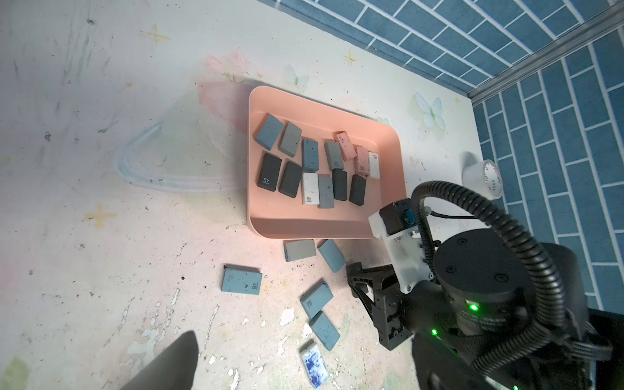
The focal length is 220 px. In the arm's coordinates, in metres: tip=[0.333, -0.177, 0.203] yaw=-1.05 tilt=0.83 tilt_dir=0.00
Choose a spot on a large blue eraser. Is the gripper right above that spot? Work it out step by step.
Large blue eraser: at (241, 282)
Going straight down, the gripper lands at: (228, 290)
Gap right in the image ≈ 0.013 m
Gap up in the image ≈ 0.007 m
Image right, in the arm's axes = (cos(yaw), sin(yaw)) = (cos(-1.05), sin(-1.05)) = (0.498, -0.867)
Image up, in the arm's axes = (-sin(yaw), cos(yaw)) = (0.867, 0.498)
Move = gap right * image right + gap up * image up = 0.013 * (0.498, -0.867) + 0.007 * (0.867, 0.498) = (0.013, -0.008) m
Target = tip + move = (0.333, -0.177) + (0.013, -0.008) = (0.346, -0.185) m
Distance to move = sqrt(0.013^2 + (-0.008)^2) = 0.015 m
Lined up (within 0.02 m)? 0.015 < 0.02, so yes
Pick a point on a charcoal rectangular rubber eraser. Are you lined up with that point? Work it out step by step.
Charcoal rectangular rubber eraser: at (291, 176)
Going straight down, the gripper lands at: (228, 290)
Gap right in the image ≈ 0.072 m
Gap up in the image ≈ 0.138 m
Image right, in the arm's axes = (cos(yaw), sin(yaw)) = (cos(-1.05), sin(-1.05)) = (0.498, -0.867)
Image up, in the arm's axes = (-sin(yaw), cos(yaw)) = (0.867, 0.498)
Move = gap right * image right + gap up * image up = 0.072 * (0.498, -0.867) + 0.138 * (0.867, 0.498) = (0.156, 0.006) m
Target = tip + move = (0.333, -0.177) + (0.156, 0.006) = (0.489, -0.171) m
Distance to move = sqrt(0.156^2 + 0.006^2) = 0.156 m
Lined up (within 0.02 m)? 0.156 >= 0.02, so no
